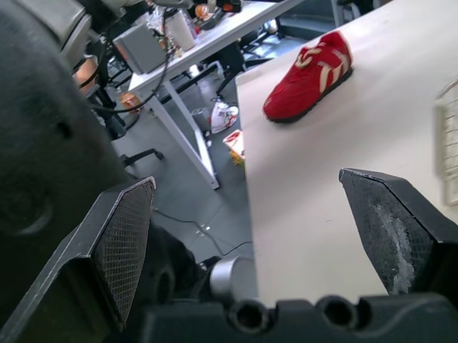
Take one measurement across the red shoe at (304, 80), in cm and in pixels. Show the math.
Actual size: about 15.5 cm
Opposite edges: (265, 114), (347, 44)
Size in the image = sqrt((347 - 265)^2 + (114 - 44)^2) = 108 px
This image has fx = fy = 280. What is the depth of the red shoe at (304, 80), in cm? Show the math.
Depth = focal length * actual size / size in the image = 280 * 15.5 / 108 = 40.2 cm
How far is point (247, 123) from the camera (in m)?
0.48
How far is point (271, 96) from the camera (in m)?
0.43
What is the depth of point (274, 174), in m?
0.36
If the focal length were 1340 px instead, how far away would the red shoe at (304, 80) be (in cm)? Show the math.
Depth = focal length * actual size / size in the image = 1340 * 15.5 / 108 = 192.3 cm
